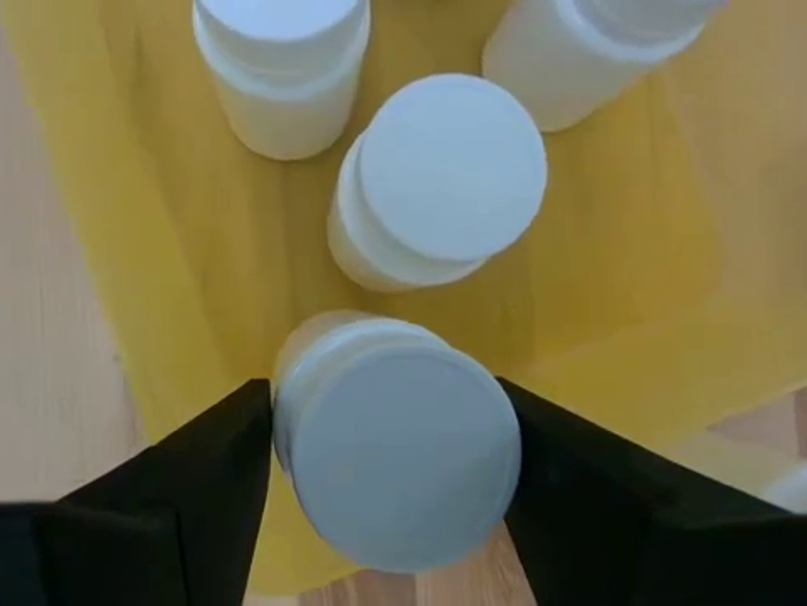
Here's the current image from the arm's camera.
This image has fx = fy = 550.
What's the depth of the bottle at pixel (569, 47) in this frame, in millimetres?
~130 millimetres
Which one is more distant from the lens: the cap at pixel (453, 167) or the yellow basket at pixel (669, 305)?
the yellow basket
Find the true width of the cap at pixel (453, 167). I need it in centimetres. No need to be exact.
~4 centimetres
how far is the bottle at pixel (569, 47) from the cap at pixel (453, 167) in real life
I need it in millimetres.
~58 millimetres
